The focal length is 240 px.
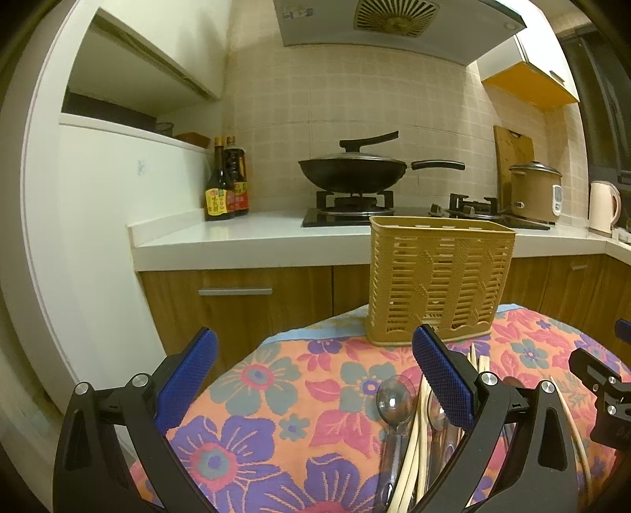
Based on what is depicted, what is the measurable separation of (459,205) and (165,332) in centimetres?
91.7

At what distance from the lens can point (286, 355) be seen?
0.863 feet

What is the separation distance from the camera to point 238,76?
30.80 inches

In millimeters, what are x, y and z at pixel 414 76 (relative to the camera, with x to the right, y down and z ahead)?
(441, -822, 776)

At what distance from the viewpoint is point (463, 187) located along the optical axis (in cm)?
91.6

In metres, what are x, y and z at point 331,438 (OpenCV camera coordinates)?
(0.013, 0.143, 0.158)

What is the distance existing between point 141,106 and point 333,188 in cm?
84.0

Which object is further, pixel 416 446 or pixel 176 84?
pixel 176 84

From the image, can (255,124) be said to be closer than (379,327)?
No

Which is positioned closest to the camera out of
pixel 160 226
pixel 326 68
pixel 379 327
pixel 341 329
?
pixel 379 327

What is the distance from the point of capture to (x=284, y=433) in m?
0.162

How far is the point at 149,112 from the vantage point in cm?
70.7

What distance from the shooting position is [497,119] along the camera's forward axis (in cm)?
80.2

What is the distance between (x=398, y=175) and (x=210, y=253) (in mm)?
513

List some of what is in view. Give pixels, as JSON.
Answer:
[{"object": "clear spoon", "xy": [394, 403]}]

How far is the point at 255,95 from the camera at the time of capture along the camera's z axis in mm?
814

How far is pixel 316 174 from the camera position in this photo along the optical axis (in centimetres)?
60.7

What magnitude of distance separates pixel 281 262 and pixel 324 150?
671 millimetres
